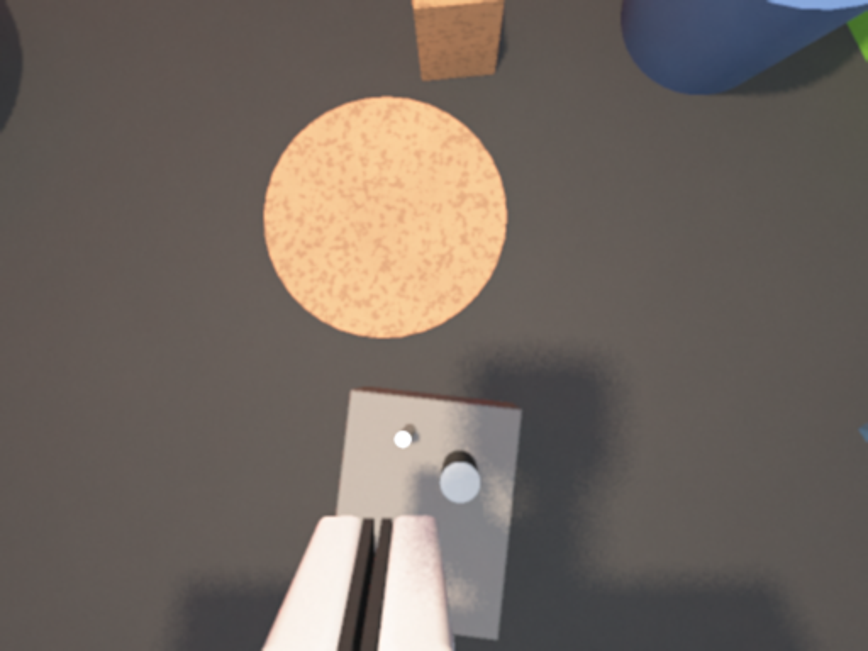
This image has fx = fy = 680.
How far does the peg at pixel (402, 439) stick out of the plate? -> 3.0 centimeters
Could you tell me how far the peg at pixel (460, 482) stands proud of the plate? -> 2.9 centimeters
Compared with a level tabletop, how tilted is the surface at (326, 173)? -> 0 degrees
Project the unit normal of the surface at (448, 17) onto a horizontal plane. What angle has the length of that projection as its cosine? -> 0 degrees
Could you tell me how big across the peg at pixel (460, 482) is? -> 1.2 centimeters
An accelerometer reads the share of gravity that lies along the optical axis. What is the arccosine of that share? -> 4 degrees
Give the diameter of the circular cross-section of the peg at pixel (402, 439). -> 0.4 centimeters
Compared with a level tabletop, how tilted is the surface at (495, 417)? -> 1 degree
